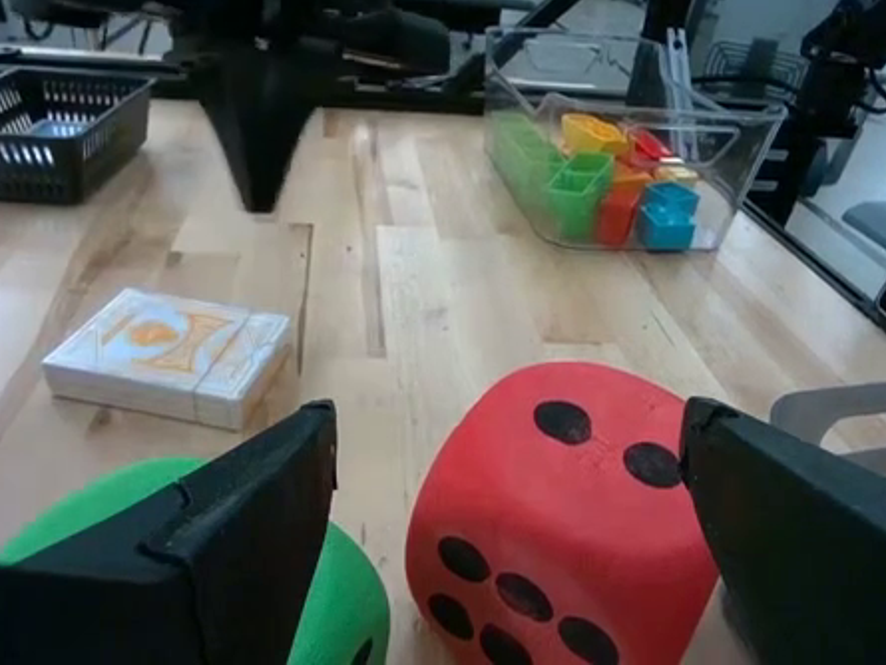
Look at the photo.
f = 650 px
### In this wrist-cam shot, is the red die seen at [562, 568] on the left or the right side of the fingers? Reply in plain English.
From the hand's current position, the red die seen at [562, 568] is to the right.

### find the forward offset of the red die seen at [562, 568] from the fingertips along the approach axis
(Unit: millimeters) Reply in plain English.
The fingertips would draw level with the red die seen at [562, 568] after a forward move of 29 mm.

